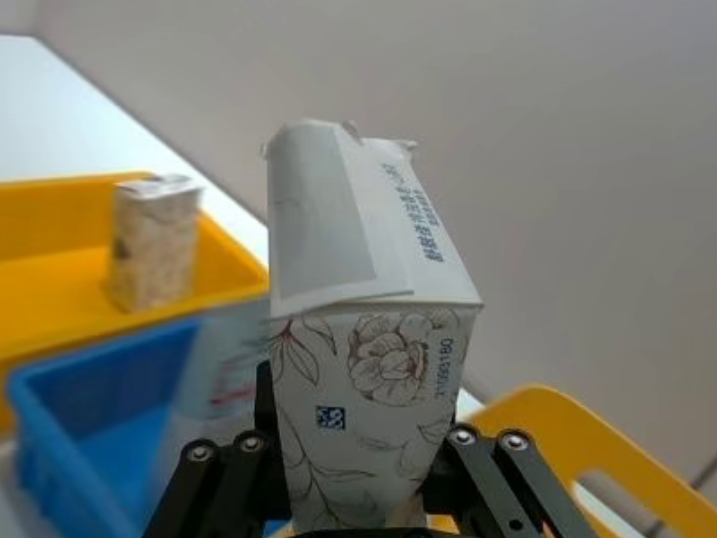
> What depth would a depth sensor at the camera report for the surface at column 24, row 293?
approximately 20.7 inches
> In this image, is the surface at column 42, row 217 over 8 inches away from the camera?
yes
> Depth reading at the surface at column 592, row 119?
approximately 21.9 inches
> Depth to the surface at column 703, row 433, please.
approximately 21.7 inches
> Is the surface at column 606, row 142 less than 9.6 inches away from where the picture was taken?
no
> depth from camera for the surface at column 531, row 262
approximately 24.1 inches
